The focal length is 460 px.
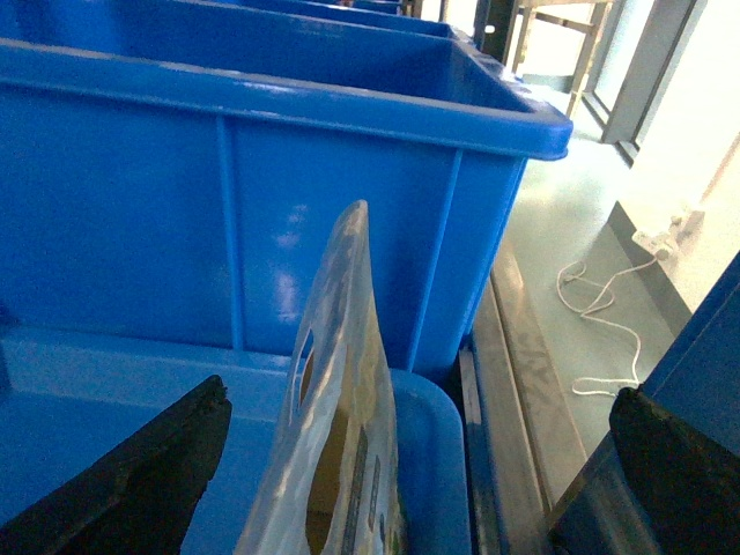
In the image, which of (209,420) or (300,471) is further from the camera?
(209,420)

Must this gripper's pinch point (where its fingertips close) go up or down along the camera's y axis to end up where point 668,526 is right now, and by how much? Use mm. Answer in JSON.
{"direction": "down", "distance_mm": 21}

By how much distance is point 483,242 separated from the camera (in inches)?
8.62

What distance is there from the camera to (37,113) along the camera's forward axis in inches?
7.27

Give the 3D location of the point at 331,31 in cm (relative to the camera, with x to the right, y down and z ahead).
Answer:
(-5.0, -26.6, 48.2)

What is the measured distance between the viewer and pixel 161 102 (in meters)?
0.175

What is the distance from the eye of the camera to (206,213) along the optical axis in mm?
208

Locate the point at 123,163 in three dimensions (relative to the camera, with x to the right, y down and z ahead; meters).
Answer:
(-0.109, -0.052, 0.197)

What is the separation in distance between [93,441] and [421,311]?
18.3 cm

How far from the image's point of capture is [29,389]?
0.850 ft

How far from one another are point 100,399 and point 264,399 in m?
0.093

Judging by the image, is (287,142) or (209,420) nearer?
(209,420)

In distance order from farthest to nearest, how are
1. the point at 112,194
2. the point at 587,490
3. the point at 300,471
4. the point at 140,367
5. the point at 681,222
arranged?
1. the point at 681,222
2. the point at 140,367
3. the point at 112,194
4. the point at 587,490
5. the point at 300,471

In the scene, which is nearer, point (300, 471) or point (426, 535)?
point (300, 471)

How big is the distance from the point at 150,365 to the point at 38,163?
113mm

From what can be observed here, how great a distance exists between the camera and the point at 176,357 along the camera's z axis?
0.252 m

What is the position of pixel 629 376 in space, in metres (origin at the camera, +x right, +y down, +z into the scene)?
(0.691, 0.249, 1.281)

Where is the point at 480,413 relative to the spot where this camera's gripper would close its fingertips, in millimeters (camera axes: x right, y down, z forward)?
(45, 45, 147)

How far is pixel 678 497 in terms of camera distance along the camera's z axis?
8.1 cm

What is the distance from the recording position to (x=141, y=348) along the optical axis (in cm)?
25.5

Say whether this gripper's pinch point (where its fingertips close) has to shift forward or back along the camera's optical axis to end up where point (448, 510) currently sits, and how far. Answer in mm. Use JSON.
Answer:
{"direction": "forward", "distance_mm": 88}

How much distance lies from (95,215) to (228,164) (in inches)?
2.89

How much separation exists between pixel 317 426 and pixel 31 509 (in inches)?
1.60

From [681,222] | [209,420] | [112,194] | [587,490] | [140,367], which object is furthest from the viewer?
[681,222]

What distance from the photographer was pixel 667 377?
0.122 m

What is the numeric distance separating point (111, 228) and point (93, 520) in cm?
18.7

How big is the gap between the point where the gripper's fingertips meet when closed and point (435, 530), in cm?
11.2
